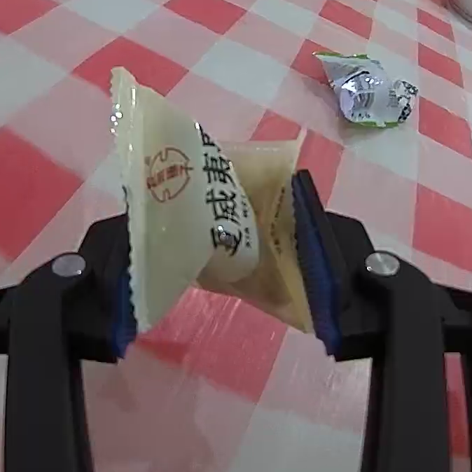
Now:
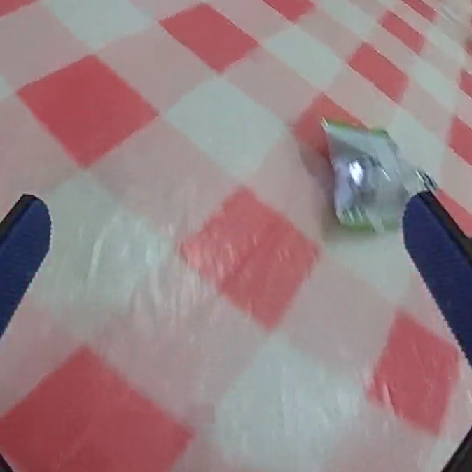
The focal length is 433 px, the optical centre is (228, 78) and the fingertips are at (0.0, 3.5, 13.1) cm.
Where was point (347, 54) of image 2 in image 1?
[318, 8]
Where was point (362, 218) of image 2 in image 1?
[367, 118]
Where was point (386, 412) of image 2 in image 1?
[435, 262]
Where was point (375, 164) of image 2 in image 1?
[366, 75]
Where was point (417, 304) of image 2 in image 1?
[431, 179]
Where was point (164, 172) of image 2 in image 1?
[206, 110]
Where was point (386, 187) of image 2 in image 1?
[380, 93]
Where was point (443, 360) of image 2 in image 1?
[467, 219]
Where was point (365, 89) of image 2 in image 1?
[340, 33]
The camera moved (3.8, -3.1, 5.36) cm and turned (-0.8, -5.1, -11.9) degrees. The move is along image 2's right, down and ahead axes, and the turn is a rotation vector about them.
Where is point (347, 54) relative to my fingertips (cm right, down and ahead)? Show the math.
Match in image 1: (318, 8)
Lens distortion: small
Without the rotation = (318, 8) rotated by (0.8, 5.1, 11.9) degrees = (373, 25)
Shift in y = 25 − 54 = -29 px
Pixels from centre = 25 − 78 = -53 px
Depth = (focal length × move down − pixels from centre × move ahead) / shift = (433 × (-3.1) − (-53) × 5.36) / (-29) = (-1342.3 − (-284.08)) / (-29) = -1058.22 / (-29) = 36.5 cm
Right of the camera ≈ 10.4 cm
Down from the camera ≈ -2.1 cm
From the fingertips = (right, down, depth) − fingertips = (10.4, -2.1, 36.5) − (0.0, 3.5, 13.1) = (10.4, -5.6, 23.4) cm
Would closing now pinch that exact spot? no
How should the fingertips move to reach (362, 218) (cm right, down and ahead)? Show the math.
Match in image 1: (367, 118)
Lens distortion: too large to triangulate
Depth ≈ 21.8 cm
Right of the camera ≈ 7.3 cm
Down from the camera ≈ 7.6 cm
From the fingertips = (right, down, depth) − fingertips = (7.3, 7.6, 21.8) − (0.0, 3.5, 13.1) = (7.3, 4.1, 8.7) cm
Would closing now pinch that exact spot? no
